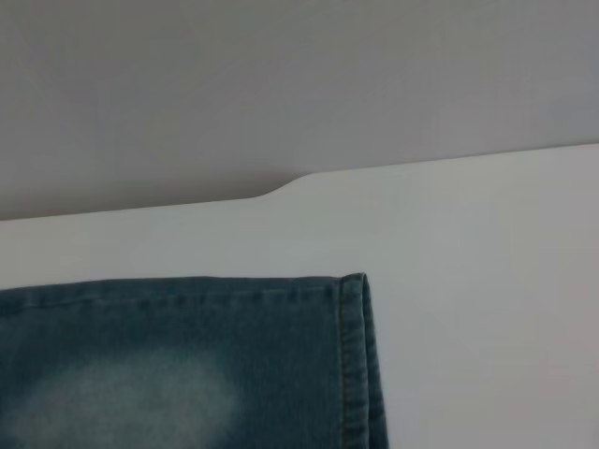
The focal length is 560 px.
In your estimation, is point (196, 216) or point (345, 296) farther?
point (196, 216)

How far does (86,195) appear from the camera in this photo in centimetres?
56.3

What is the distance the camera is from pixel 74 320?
472mm

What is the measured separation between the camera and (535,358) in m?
0.360

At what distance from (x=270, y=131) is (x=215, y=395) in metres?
0.213

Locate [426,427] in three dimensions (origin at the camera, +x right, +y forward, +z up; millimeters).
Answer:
(73, 348, -123)

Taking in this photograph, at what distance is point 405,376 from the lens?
37.2cm

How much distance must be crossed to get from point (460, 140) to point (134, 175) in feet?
0.972

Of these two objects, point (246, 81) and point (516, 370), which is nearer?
point (516, 370)

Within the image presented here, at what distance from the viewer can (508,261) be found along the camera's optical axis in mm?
412

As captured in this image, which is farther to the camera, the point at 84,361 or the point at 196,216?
the point at 196,216

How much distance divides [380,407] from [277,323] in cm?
10.1

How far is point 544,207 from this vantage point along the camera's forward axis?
0.437m

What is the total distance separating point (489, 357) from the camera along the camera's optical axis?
14.48 inches

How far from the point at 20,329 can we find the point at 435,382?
13.43 inches

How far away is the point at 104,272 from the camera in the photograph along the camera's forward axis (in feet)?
1.648

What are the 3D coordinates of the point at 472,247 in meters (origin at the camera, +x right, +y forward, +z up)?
(0.125, 0.428, -0.016)
